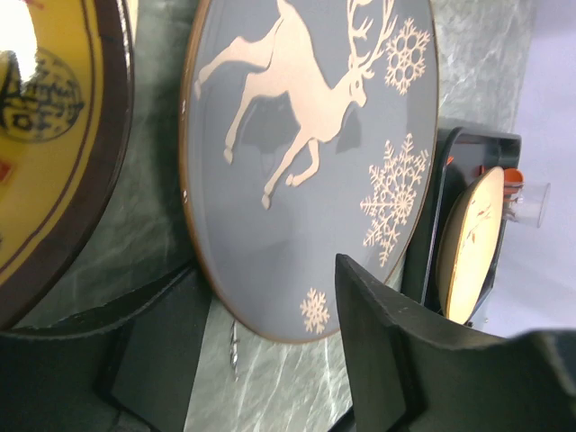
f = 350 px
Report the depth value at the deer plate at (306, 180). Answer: Around 180 mm
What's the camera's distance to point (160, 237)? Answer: Around 134 mm
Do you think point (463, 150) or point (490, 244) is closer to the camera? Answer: Point (463, 150)
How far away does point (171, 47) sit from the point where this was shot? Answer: Around 121 mm
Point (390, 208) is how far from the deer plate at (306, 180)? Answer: Around 93 mm
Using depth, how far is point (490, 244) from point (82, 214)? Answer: Around 534 mm
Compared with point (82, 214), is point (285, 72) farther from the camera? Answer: Yes
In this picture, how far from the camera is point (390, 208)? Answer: Around 247 mm
